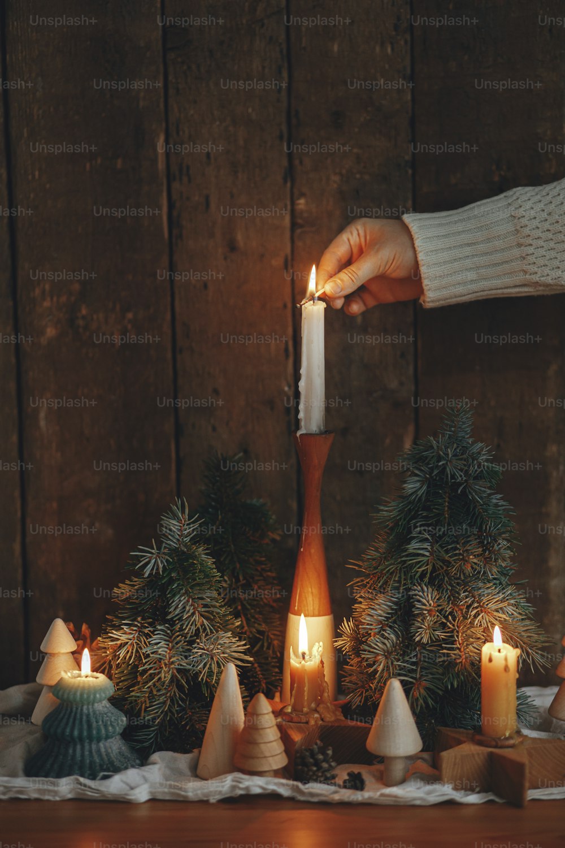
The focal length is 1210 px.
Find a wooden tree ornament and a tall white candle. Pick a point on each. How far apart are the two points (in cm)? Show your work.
Wooden tree ornament: at (222, 727), depth ≈ 92.6 cm
Tall white candle: at (312, 366), depth ≈ 98.4 cm
Offset across the image ≈ 28.9 cm
Depth offset = 98.4 − 92.6 = 5.8 cm
Total distance = √(offset across the image² + depth offset²) = √(28.9² + 5.8²) = 29.5 cm
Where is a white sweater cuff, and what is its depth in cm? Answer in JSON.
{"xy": [470, 252], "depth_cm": 104.3}
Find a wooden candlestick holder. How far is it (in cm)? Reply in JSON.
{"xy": [312, 567], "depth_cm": 100.0}
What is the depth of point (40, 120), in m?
1.119
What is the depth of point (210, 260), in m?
1.125
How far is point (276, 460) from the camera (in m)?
1.138
